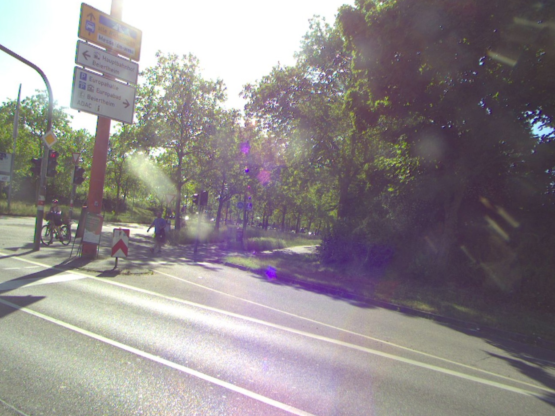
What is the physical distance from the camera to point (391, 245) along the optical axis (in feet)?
50.9

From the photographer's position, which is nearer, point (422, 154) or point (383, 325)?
point (383, 325)

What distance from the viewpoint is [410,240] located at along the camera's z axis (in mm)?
16143

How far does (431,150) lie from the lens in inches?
487

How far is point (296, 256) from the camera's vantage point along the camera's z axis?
24243mm

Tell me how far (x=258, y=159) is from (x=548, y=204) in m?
18.9

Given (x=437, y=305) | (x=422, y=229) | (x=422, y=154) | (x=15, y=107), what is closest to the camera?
(x=437, y=305)

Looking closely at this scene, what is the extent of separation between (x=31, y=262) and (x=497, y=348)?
11.0m

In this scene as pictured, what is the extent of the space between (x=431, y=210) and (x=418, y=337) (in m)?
10.4

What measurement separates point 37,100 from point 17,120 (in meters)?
4.84

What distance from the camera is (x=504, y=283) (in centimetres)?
1246

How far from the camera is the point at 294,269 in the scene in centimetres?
1723

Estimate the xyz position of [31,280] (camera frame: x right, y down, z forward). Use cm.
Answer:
(-483, 137, 826)

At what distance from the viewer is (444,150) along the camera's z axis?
12011 millimetres

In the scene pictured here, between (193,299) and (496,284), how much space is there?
865 centimetres

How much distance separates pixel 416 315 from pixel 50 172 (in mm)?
11305

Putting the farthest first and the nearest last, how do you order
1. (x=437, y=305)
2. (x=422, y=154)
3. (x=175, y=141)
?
(x=175, y=141)
(x=422, y=154)
(x=437, y=305)

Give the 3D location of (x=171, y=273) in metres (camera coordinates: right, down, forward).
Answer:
(-3.13, 1.85, 12.67)

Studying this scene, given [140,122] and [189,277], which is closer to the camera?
[189,277]

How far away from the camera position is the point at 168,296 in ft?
28.6

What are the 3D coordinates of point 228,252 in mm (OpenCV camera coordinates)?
(-2704, 2332, 23727)

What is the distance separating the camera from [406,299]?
12.1 metres

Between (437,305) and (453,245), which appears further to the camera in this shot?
(453,245)
